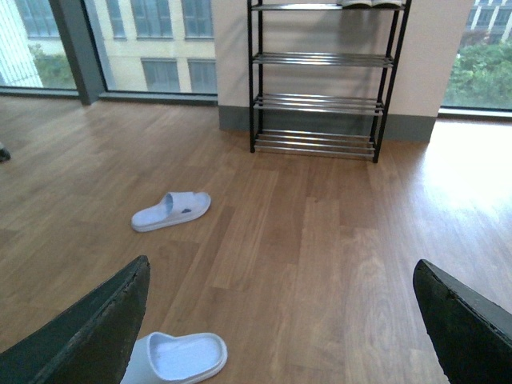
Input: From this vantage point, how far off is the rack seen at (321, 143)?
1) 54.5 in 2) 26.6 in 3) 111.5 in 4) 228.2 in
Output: 1)
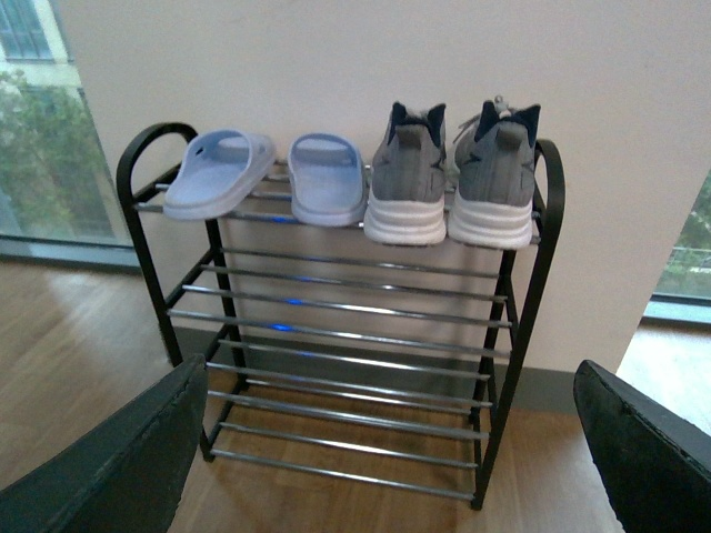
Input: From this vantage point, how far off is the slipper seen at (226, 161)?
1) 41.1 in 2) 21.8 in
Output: 2)
